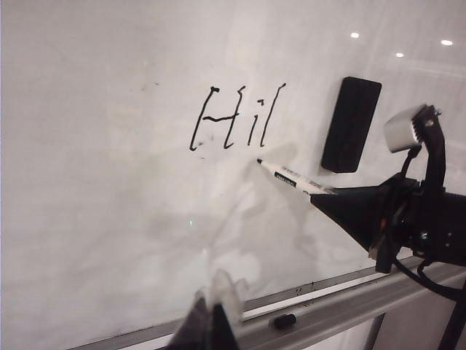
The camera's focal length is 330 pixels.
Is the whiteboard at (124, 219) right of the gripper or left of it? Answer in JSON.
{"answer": "left"}
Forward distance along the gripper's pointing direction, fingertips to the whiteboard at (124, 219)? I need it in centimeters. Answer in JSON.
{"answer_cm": 19.4}
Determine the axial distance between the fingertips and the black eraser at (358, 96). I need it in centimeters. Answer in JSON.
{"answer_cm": 35.3}
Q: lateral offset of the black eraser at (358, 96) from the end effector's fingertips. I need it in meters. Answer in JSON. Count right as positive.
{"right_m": 0.157}
